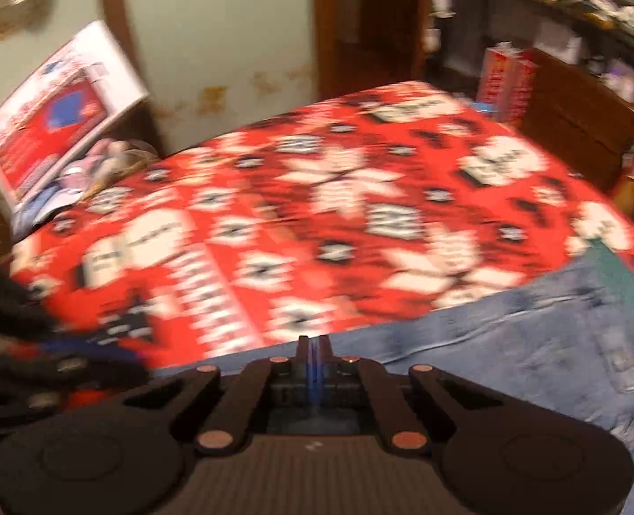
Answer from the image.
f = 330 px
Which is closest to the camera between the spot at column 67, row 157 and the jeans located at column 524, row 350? Going with the jeans located at column 524, row 350.
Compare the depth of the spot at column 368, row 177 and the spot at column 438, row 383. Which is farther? The more distant is the spot at column 368, row 177.
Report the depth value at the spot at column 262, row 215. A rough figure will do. Somewhere near 0.24 metres.
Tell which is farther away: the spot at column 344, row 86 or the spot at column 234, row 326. Farther: the spot at column 344, row 86
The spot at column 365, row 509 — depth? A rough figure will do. The spot at column 365, row 509 sits about 0.04 metres away.
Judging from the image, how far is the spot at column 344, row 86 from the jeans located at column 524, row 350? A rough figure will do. roughly 1.77 metres
